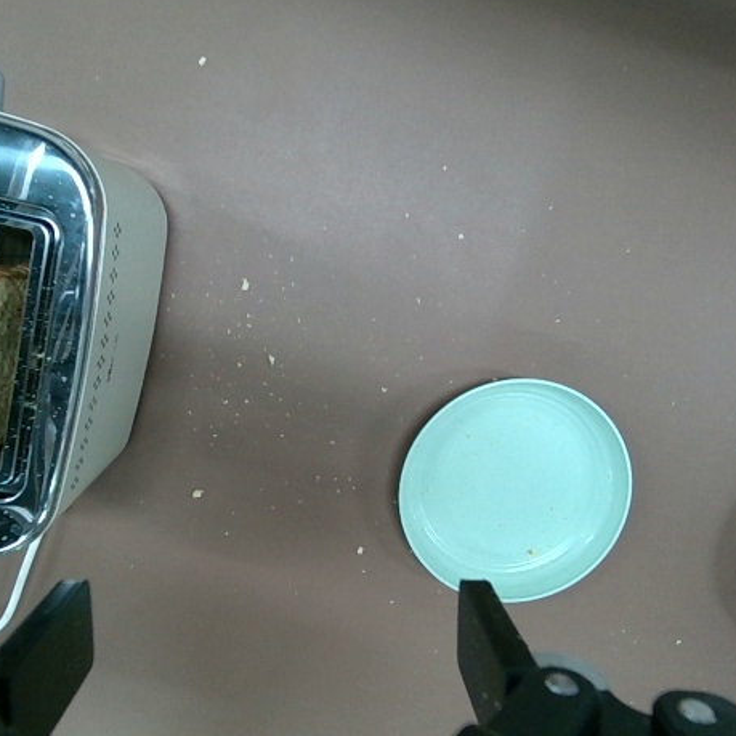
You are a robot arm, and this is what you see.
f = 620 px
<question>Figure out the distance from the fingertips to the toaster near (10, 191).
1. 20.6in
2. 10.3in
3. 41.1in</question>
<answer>2</answer>
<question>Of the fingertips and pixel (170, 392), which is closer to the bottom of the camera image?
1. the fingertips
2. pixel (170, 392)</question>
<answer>1</answer>
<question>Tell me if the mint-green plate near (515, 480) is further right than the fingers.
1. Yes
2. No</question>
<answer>1</answer>
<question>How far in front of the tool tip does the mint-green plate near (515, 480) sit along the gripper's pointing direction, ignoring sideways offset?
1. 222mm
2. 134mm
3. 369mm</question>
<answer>3</answer>
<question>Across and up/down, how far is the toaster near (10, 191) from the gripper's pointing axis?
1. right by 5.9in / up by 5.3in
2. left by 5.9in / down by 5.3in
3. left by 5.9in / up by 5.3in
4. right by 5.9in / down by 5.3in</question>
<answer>3</answer>
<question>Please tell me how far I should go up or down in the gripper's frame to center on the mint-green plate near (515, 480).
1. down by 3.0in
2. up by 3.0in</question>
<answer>1</answer>
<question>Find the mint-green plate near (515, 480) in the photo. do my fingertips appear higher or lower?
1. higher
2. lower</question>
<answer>2</answer>
